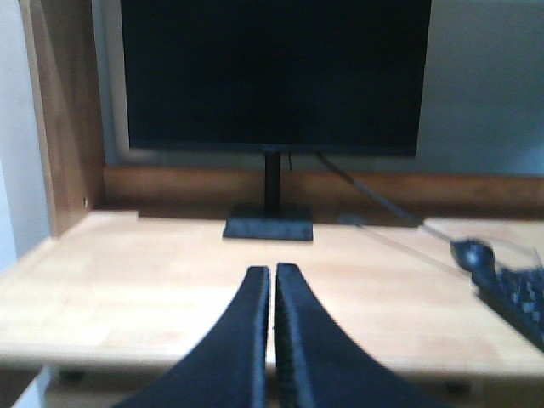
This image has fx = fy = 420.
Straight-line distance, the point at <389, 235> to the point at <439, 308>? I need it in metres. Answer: 0.250 m
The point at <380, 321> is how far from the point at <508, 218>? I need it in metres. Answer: 0.549 m
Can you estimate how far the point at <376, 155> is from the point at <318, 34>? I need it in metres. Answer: 0.245 m
